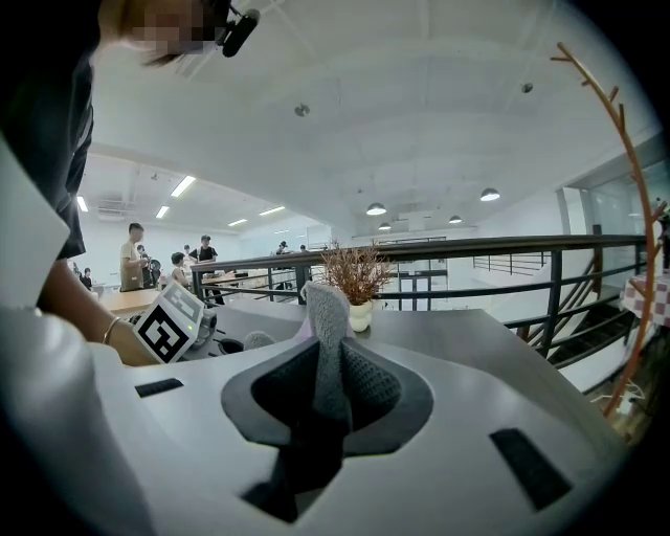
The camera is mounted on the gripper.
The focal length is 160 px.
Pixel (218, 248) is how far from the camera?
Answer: About 632cm
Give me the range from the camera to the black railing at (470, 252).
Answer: About 56cm
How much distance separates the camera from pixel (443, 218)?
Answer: About 584cm
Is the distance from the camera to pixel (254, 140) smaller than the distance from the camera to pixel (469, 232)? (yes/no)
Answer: Yes
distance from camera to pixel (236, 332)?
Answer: About 47cm
